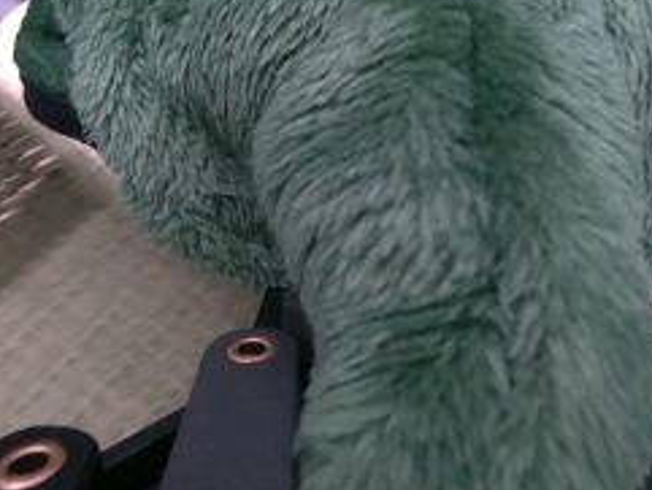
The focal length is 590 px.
The distance from the camera to the spot at (415, 217) comes out to 6.3 centimeters.
The distance from the camera to the spot at (507, 169) comes out to 6.3 centimeters.
The distance from the camera to the spot at (518, 9) comes out to 6.7 centimeters.
The distance from the camera to the spot at (312, 464) comes out to 6.2 centimeters.
The distance from the camera to the spot at (247, 469) comes out to 6.2 centimeters.
The distance from the camera to the spot at (515, 63) comes out to 6.6 centimeters.
The spot at (331, 223) sits 6.7 centimeters from the camera.
